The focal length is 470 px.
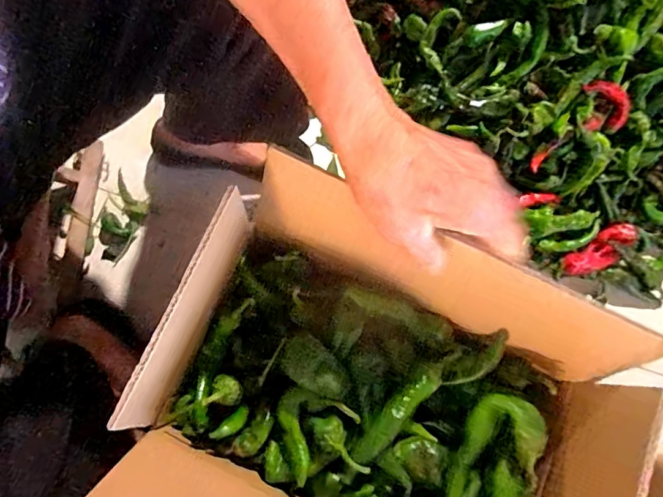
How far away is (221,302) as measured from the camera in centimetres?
39.9

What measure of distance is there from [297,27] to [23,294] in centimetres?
33.3

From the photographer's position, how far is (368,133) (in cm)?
26.0

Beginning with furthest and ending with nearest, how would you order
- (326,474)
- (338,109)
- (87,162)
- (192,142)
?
(87,162)
(192,142)
(326,474)
(338,109)

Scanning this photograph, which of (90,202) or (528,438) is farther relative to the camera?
(90,202)

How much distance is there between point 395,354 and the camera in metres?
0.379

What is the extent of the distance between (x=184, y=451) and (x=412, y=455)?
17.2 centimetres

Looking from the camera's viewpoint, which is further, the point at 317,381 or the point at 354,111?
the point at 317,381

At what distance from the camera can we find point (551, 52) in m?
0.640

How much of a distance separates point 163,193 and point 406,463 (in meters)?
0.507

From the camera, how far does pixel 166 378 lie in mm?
367

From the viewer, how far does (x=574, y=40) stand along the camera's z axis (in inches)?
24.63

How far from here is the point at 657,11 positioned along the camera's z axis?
2.076 ft

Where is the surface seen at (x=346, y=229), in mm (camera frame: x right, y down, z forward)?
(10, -14, 352)

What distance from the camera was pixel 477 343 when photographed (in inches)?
15.35

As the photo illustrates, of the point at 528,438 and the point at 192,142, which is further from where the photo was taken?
the point at 192,142

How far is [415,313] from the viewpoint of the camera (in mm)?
389

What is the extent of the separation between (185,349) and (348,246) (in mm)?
160

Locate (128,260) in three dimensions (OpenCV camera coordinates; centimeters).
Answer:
(-29.5, 1.7, 65.7)

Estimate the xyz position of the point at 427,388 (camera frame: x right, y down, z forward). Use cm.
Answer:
(6.9, 10.3, 35.2)

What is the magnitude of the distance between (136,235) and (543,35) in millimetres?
612

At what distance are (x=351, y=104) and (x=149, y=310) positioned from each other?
0.499 meters

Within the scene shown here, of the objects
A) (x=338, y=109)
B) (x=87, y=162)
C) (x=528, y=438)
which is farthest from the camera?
(x=87, y=162)
